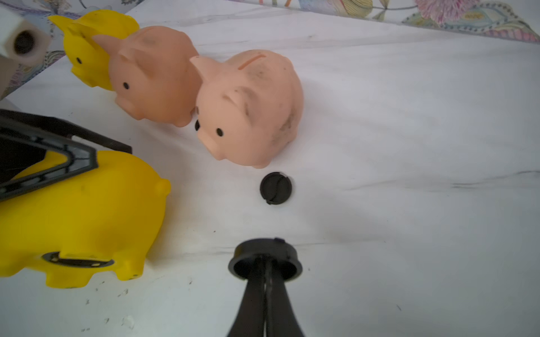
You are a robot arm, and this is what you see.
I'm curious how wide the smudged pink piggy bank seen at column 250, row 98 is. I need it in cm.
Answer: I'd put it at 10.0 centimeters.
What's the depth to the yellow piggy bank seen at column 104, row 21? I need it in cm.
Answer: I'd say 26.9 centimeters.
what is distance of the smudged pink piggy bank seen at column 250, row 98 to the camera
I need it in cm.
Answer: Looks like 14.8 centimeters.
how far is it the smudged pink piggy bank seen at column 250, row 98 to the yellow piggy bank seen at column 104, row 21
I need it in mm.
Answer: About 286 millimeters apart.
